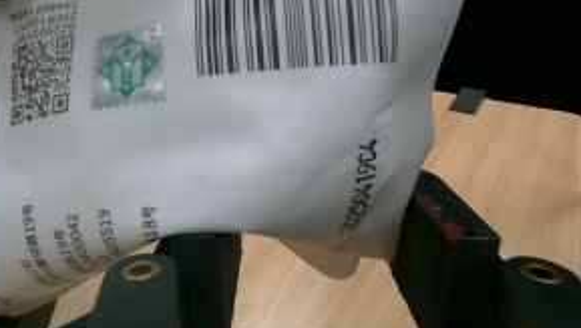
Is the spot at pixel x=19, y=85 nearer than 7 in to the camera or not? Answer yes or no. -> yes
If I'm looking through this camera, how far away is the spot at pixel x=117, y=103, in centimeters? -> about 8.6 cm
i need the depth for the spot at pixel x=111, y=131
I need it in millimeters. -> about 85 mm
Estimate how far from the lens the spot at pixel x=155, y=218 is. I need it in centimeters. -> about 7.5 cm
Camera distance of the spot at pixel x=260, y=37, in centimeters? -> about 7.3 cm
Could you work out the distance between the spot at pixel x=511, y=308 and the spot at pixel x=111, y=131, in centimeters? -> about 7.6 cm
